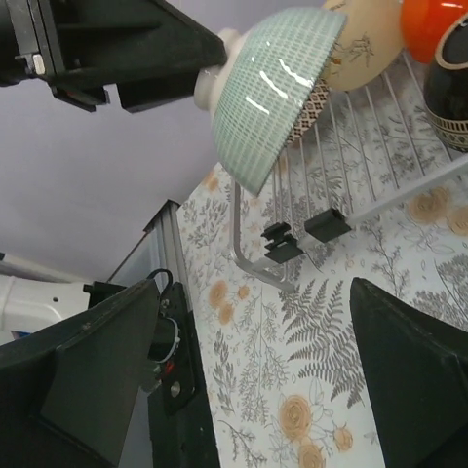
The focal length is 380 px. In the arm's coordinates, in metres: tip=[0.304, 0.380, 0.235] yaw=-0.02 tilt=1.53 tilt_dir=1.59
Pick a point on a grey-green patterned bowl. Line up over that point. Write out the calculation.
Grey-green patterned bowl: at (283, 56)
Where the gripper would land: (465, 391)
Offset right in the picture ≈ 0.038 m, ignoring height (the point only appears left of the landing spot because of the viewpoint)
Offset up in the picture ≈ 0.098 m
Picture right, in the arm's axes = (cos(yaw), sin(yaw)) = (cos(-0.02), sin(-0.02)) = (1.000, -0.020)
Picture up, in the arm's axes = (-sin(yaw), cos(yaw)) = (0.020, 1.000)
Move = offset right × picture right + offset up × picture up = 0.038 × (1.000, -0.020) + 0.098 × (0.020, 1.000) = (0.040, 0.097) m
Goal = tip + move = (0.304, 0.380) + (0.040, 0.097) = (0.344, 0.477) m
Length of the move = √(0.040² + 0.097²) = 0.105 m
Already lined up (within 0.02 m)? 0.105 ≥ 0.02, so no
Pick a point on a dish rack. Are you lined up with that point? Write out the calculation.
Dish rack: at (371, 153)
Where the gripper would land: (465, 391)
Offset right in the picture ≈ -0.018 m
Offset up in the picture ≈ 0.257 m
Picture right, in the arm's axes = (cos(yaw), sin(yaw)) = (cos(-0.02), sin(-0.02)) = (1.000, -0.020)
Picture up, in the arm's axes = (-sin(yaw), cos(yaw)) = (0.020, 1.000)
Move = offset right × picture right + offset up × picture up = -0.018 × (1.000, -0.020) + 0.257 × (0.020, 1.000) = (-0.013, 0.257) m
Goal = tip + move = (0.304, 0.380) + (-0.013, 0.257) = (0.291, 0.637) m
Length of the move = √((-0.013)² + 0.257²) = 0.257 m
Lined up (within 0.02 m)? 0.257 ≥ 0.02, so no
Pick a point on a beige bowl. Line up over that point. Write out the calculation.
Beige bowl: at (370, 43)
Where the gripper would land: (465, 391)
Offset right in the picture ≈ 0.039 m, ignoring height (the point only appears left of the landing spot because of the viewpoint)
Offset up in the picture ≈ 0.315 m
Picture right, in the arm's axes = (cos(yaw), sin(yaw)) = (cos(-0.02), sin(-0.02)) = (1.000, -0.020)
Picture up, in the arm's axes = (-sin(yaw), cos(yaw)) = (0.020, 1.000)
Move = offset right × picture right + offset up × picture up = 0.039 × (1.000, -0.020) + 0.315 × (0.020, 1.000) = (0.045, 0.314) m
Goal = tip + move = (0.304, 0.380) + (0.045, 0.314) = (0.349, 0.694) m
Length of the move = √(0.045² + 0.314²) = 0.317 m
Already lined up (within 0.02 m)? 0.317 ≥ 0.02, so no
